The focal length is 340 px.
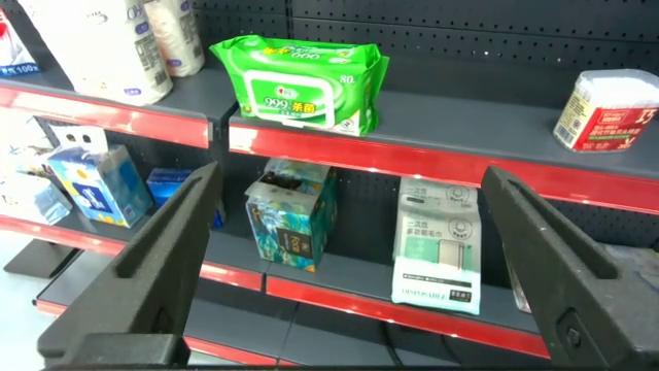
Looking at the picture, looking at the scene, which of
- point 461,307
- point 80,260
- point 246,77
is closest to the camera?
point 246,77

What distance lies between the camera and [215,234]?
82.5 cm

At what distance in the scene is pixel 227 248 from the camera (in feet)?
2.59

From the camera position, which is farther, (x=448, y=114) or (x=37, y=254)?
(x=37, y=254)

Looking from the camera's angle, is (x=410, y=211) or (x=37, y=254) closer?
(x=410, y=211)

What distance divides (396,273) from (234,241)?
383 mm

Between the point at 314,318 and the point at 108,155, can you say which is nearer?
the point at 108,155

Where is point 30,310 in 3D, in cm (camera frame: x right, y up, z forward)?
(-113.2, -45.2, 127.8)

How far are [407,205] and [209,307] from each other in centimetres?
69.5

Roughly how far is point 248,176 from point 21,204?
0.55m

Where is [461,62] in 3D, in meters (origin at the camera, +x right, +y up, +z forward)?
(0.239, 0.233, 0.619)

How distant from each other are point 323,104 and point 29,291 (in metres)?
1.59

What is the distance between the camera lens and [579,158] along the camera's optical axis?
41.2 centimetres

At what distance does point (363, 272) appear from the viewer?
2.446 feet

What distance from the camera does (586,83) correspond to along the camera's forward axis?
0.40 m

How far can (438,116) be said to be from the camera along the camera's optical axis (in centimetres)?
48.4

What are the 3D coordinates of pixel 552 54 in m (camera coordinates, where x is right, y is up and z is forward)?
(0.385, 0.237, 0.589)

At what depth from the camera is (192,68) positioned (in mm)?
566

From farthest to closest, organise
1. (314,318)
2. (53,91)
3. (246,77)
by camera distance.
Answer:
1. (314,318)
2. (53,91)
3. (246,77)

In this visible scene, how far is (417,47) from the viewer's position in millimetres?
629

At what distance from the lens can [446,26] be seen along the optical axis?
59.8 centimetres

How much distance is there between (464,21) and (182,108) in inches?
19.21

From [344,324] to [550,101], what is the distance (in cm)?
78.1
